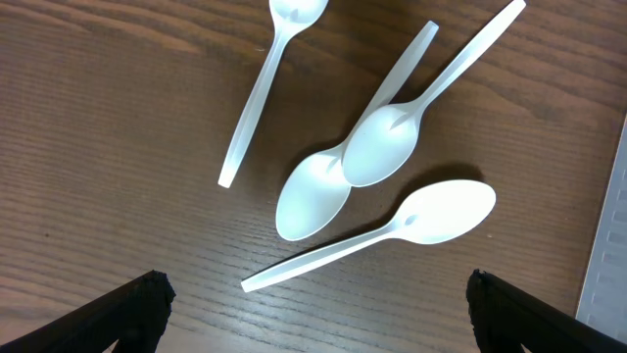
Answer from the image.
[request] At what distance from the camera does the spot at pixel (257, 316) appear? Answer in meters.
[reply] 0.208 m
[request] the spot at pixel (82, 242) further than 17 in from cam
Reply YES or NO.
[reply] NO
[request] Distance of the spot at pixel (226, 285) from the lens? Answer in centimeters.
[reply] 20.7 cm
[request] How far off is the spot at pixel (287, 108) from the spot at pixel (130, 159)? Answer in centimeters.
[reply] 10.7 cm
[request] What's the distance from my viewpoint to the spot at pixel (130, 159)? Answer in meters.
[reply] 0.205 m
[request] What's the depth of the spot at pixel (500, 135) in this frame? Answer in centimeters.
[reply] 20.9 cm
